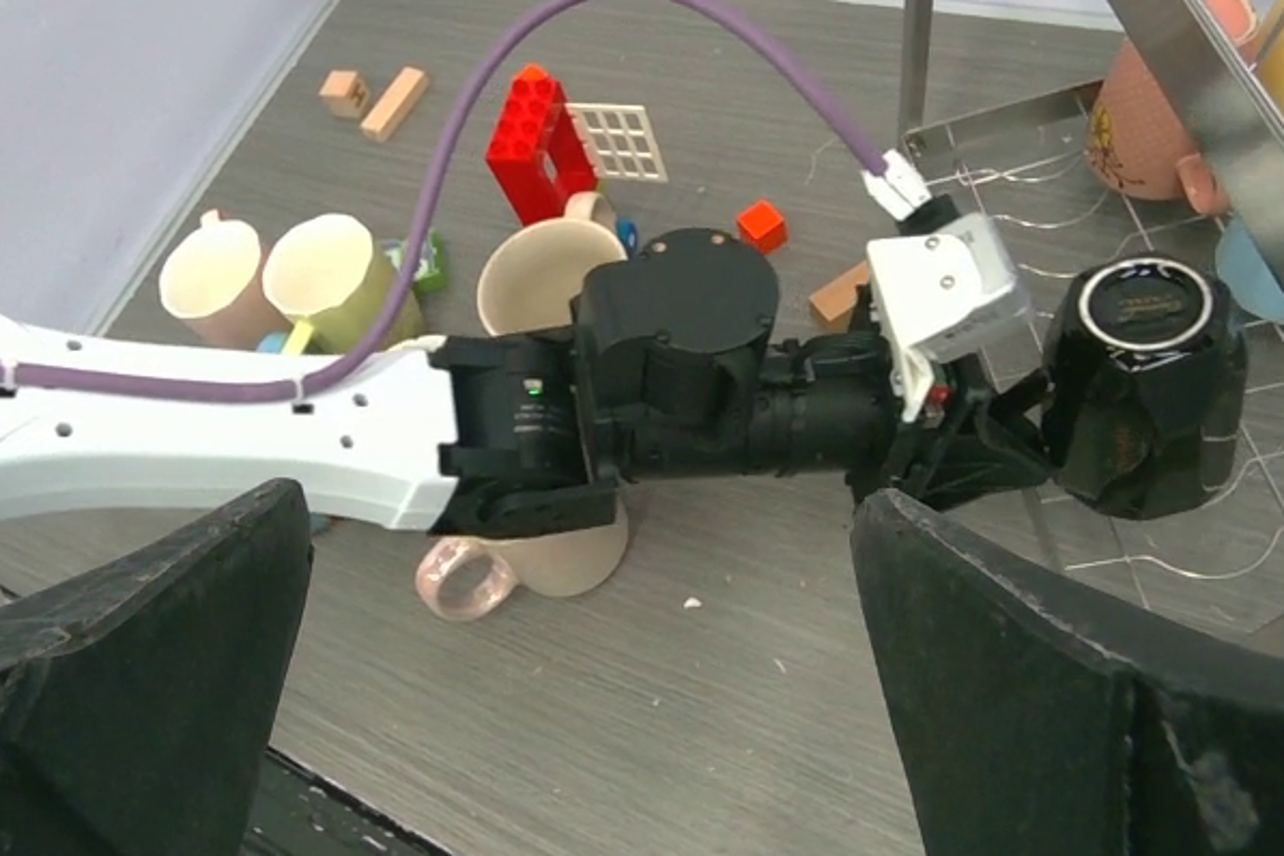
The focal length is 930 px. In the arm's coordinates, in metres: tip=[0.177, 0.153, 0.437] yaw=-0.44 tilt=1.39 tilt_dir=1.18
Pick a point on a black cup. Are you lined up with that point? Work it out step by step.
Black cup: pixel (1143, 347)
Spot straight below the gripper: (797, 797)
Error right in the image ≈ 0.169 m
Error up in the image ≈ 0.141 m
Image right, in the arm's axes = (cos(yaw), sin(yaw)) = (cos(-0.44), sin(-0.44)) = (0.905, -0.426)
Image up, in the arm's axes = (-sin(yaw), cos(yaw)) = (0.426, 0.905)
Move = error right * image right + error up * image up = 0.169 * (0.905, -0.426) + 0.141 * (0.426, 0.905) = (0.213, 0.056) m
Target = tip + move = (0.177, 0.153) + (0.213, 0.056) = (0.390, 0.209) m
Distance to move = sqrt(0.213^2 + 0.056^2) = 0.220 m
Lined up (within 0.02 m)? 0.220 >= 0.02, so no
